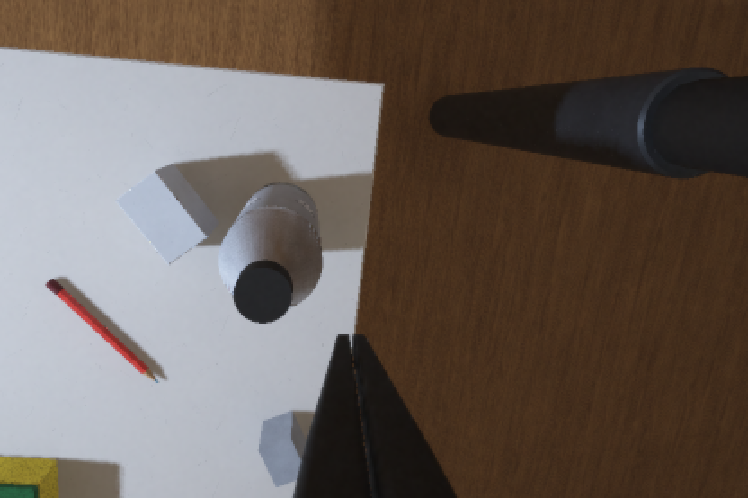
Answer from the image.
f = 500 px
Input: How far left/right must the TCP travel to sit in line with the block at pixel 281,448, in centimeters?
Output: Left: 4.2cm
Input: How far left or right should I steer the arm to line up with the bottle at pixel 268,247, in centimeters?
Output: Left: 3.7cm
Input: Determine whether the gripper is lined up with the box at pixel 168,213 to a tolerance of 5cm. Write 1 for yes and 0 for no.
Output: 0
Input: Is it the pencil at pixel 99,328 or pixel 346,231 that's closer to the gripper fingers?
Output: Pixel 346,231
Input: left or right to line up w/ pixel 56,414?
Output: Left
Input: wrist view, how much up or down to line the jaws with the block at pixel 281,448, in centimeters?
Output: Down: 22.6cm
